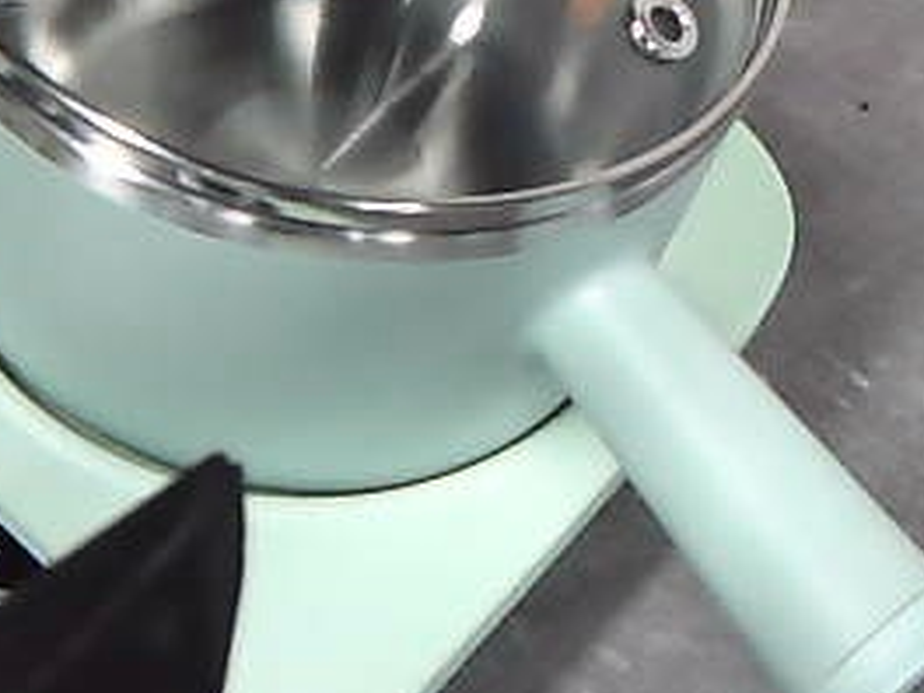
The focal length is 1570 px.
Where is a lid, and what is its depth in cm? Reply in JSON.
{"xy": [414, 50], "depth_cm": 26.9}
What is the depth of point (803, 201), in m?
0.453
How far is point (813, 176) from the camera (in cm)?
46.1
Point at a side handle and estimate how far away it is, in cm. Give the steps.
Location: (827, 586)
Endpoints: (585, 281), (905, 688)
Size in pixels = √((905 - 585)² + (688 - 281)²) = 518 px
Real size ≈ 8.1 cm
Distance from the camera = focal length · real size / size in pixels = 1570 · 8.1 / 518 = 24.6 cm
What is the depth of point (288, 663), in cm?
27.9
